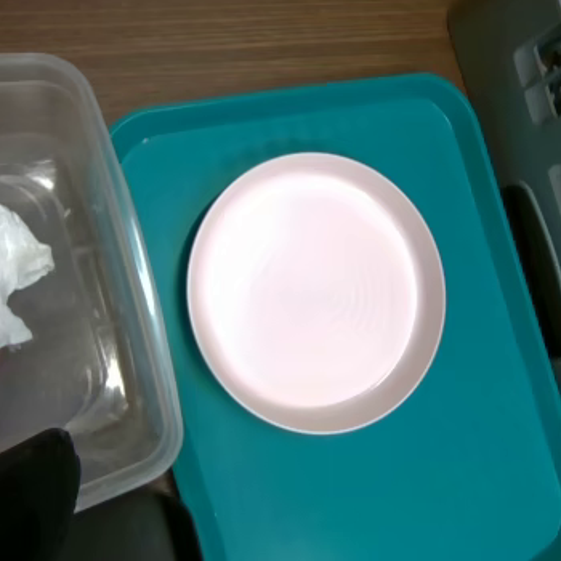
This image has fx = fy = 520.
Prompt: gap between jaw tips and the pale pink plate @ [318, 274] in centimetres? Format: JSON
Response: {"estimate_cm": 26.9}

